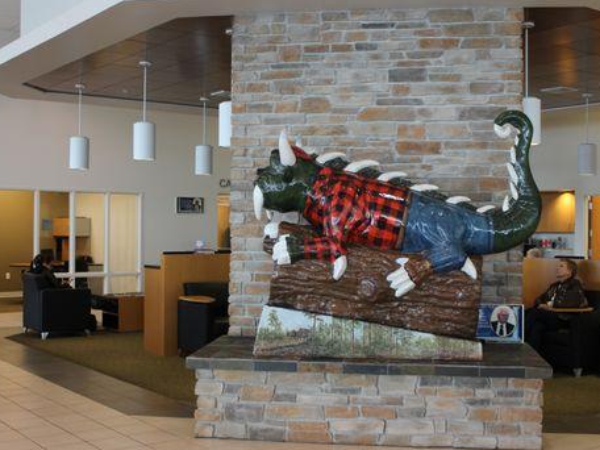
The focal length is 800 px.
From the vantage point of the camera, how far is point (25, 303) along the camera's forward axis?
1036 cm

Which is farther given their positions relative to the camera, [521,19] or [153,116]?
[153,116]

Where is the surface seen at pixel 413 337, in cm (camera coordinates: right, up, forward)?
(71, -71, 501)

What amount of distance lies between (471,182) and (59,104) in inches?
388

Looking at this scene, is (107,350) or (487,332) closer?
(487,332)

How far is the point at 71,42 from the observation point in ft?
22.1

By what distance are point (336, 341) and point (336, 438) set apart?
0.61 metres

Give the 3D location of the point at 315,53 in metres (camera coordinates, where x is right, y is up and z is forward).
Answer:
(0.11, 1.23, 5.71)

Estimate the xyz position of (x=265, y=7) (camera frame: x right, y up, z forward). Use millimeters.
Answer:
(-247, 1539, 5616)

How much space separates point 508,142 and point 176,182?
33.8ft

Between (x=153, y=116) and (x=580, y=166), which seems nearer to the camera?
(x=580, y=166)

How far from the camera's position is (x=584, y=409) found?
250 inches

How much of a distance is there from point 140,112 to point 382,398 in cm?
1069

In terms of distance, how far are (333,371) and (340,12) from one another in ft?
8.35

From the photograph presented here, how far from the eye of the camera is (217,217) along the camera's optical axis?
52.0 feet

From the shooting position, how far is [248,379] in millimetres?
5055

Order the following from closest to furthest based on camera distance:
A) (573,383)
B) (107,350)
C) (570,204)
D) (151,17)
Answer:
(151,17)
(573,383)
(107,350)
(570,204)

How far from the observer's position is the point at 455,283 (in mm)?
5005

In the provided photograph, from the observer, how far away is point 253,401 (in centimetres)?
506

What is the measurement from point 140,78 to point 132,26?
242cm

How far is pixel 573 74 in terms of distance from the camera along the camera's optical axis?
8383 millimetres

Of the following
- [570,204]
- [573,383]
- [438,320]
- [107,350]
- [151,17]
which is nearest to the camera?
[438,320]

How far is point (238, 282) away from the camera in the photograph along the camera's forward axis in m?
5.80
